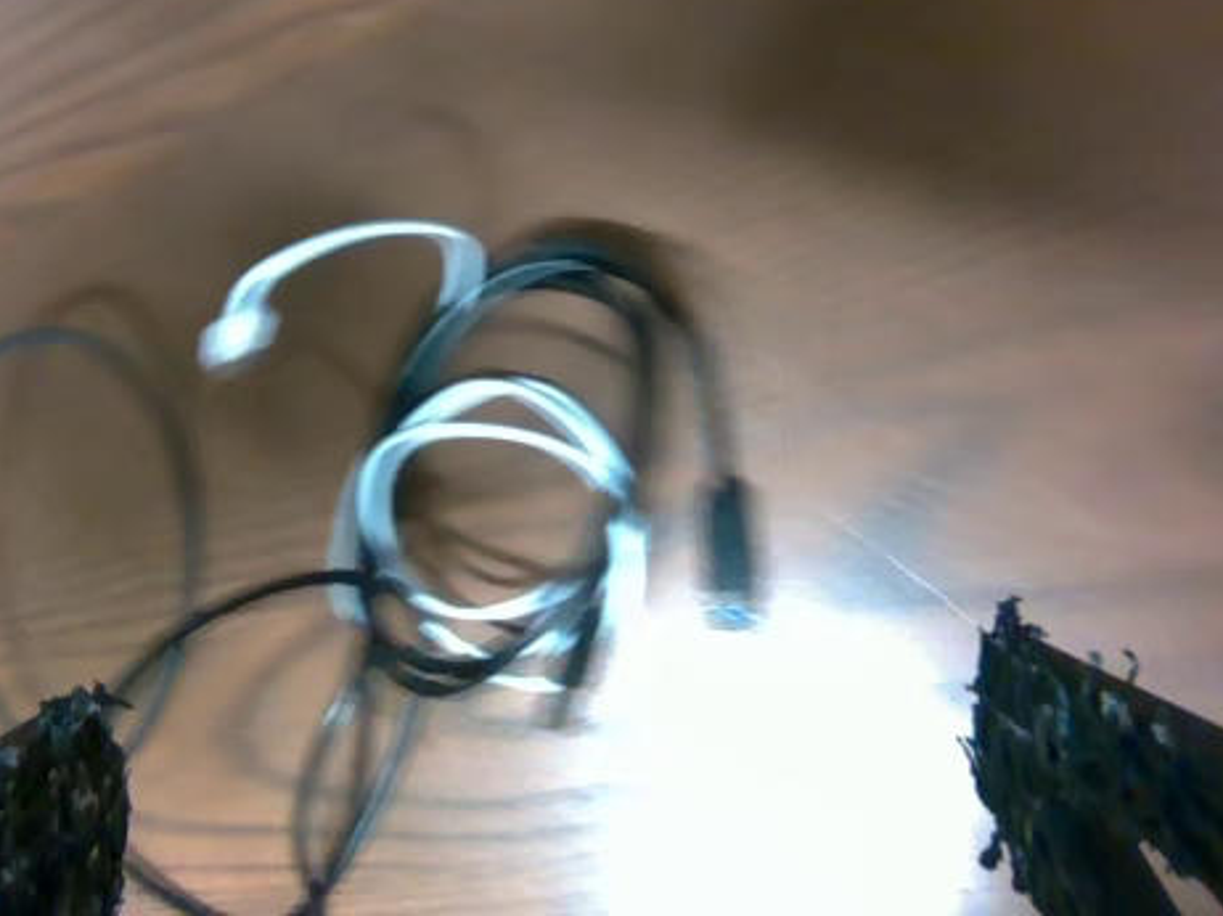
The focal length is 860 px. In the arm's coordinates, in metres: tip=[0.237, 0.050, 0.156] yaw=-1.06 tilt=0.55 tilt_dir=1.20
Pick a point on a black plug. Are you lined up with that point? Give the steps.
Black plug: pixel (731, 575)
Where the gripper would land: (726, 546)
Error right in the image ≈ 0.001 m
Error up in the image ≈ -0.008 m
Image right, in the arm's axes = (cos(yaw), sin(yaw)) = (cos(-1.06), sin(-1.06)) = (0.489, -0.872)
Image up, in the arm's axes = (-sin(yaw), cos(yaw)) = (0.872, 0.489)
Move = error right × image right + error up × image up = 0.001 × (0.489, -0.872) + (-0.008) × (0.872, 0.489) = (-0.006, -0.005) m
Target = tip + move = (0.237, 0.050) + (-0.006, -0.005) = (0.231, 0.045) m
Length of the move = √((-0.006)² + (-0.005)²) = 0.008 m
Lined up (within 0.02 m)? 0.008 < 0.02, so yes
